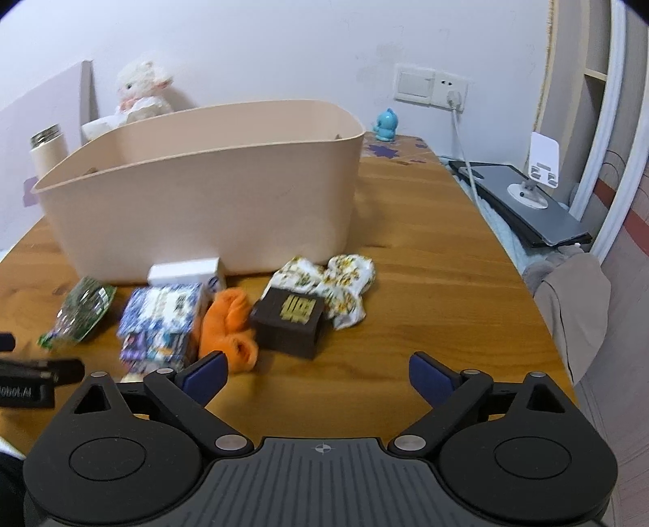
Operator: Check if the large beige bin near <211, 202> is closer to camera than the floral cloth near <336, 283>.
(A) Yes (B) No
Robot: A
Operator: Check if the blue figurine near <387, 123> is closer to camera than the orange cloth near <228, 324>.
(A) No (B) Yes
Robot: A
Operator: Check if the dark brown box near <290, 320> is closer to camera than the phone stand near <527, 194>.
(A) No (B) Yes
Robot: B
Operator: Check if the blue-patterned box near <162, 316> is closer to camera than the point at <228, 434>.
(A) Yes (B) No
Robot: B
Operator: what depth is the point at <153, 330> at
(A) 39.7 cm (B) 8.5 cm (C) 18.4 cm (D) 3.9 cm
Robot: C
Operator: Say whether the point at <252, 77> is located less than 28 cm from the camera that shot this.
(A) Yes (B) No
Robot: B
